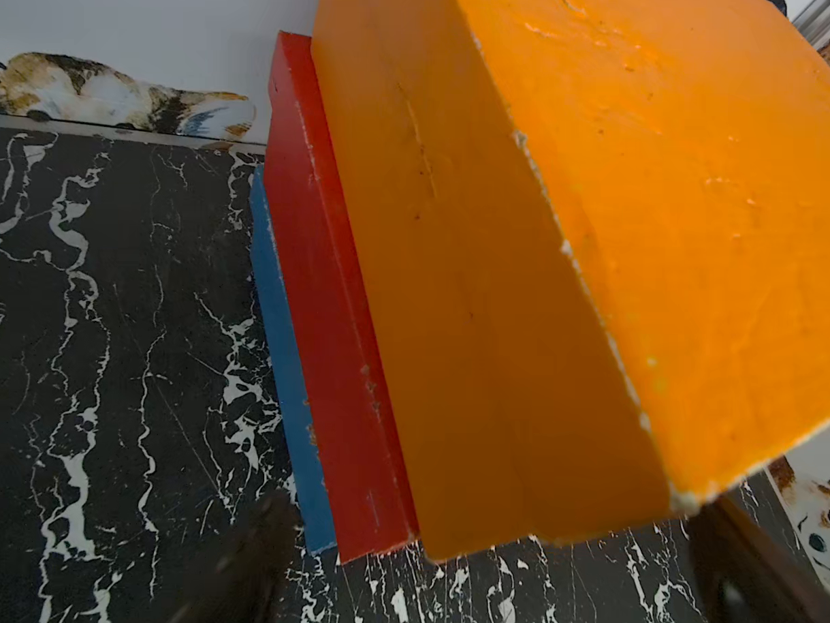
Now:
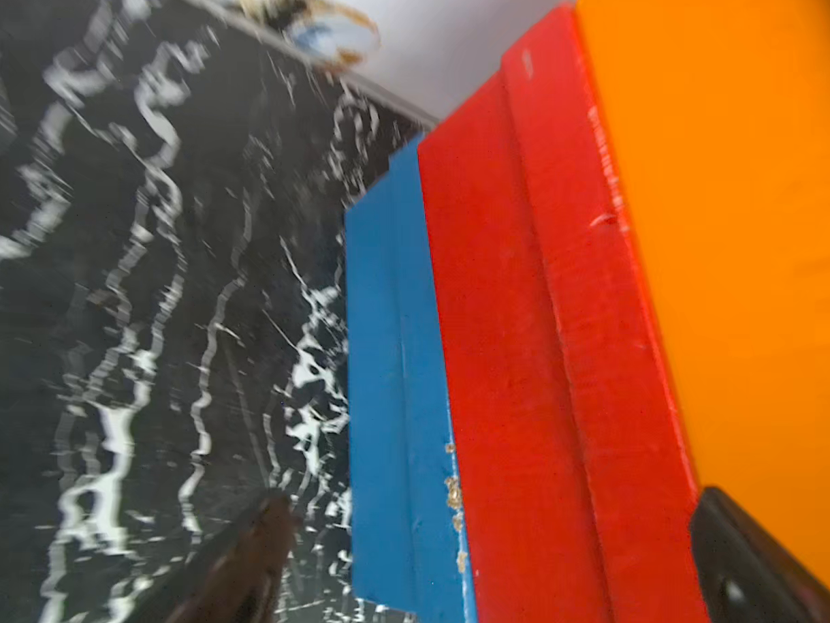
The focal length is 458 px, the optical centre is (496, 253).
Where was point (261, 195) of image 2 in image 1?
[169, 264]
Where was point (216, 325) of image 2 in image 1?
[147, 374]
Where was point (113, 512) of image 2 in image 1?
[83, 529]
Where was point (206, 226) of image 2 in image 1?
[124, 302]
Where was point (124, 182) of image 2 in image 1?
[51, 290]
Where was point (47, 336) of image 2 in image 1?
[8, 416]
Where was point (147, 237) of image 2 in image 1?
[75, 324]
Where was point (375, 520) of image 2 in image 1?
[303, 487]
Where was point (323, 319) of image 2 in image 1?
[244, 345]
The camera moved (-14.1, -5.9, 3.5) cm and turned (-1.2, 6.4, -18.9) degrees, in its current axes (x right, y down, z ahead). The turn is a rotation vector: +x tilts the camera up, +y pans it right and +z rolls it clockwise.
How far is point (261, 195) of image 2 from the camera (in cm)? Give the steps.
In image 1: (169, 264)
Lens distortion: small
Without the rotation = (169, 264) rotated by (1.2, -6.4, 18.9) degrees = (102, 130)
Parallax in x = 102 - 261 = -159 px
Pixels from centre = 102 - 496 = -394 px
Depth = (focal length * move right - pixels from centre * move ahead) / parallax = (458 * (-14.1) - (-394) * 3.5) / (-159) = (-6457.8 - (-1379)) / (-159) = -5078.8 / (-159) = 31.9 cm
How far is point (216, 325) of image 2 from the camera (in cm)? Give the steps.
In image 1: (147, 374)
Lens distortion: small
Without the rotation = (147, 374) rotated by (1.2, -6.4, 18.9) degrees = (38, 236)
Parallax in x = 38 - 216 = -178 px
Pixels from centre = 38 - 496 = -458 px
Depth = (focal length * move right - pixels from centre * move ahead) / parallax = (458 * (-14.1) - (-458) * 3.5) / (-178) = (-6457.8 - (-1603)) / (-178) = -4854.8 / (-178) = 27.3 cm
